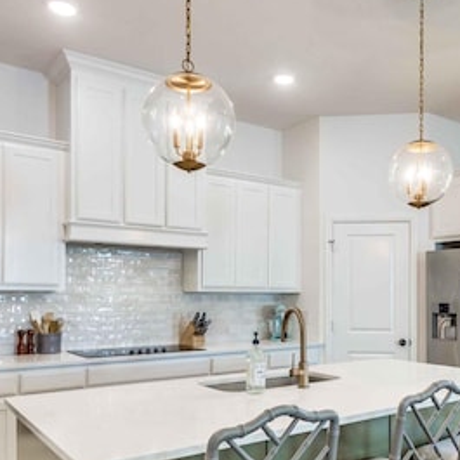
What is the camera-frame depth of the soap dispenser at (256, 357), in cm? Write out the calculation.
Edges: (257, 332), (254, 391)
True size across the view ≈ 25.7 cm
Apparent size = √((257 - 254)² + (391 - 332)²) = 59 px
Focal length ≈ 540 px
Depth = focal length · true size / apparent size = 540 · 25.7 / 59 = 235.2 cm
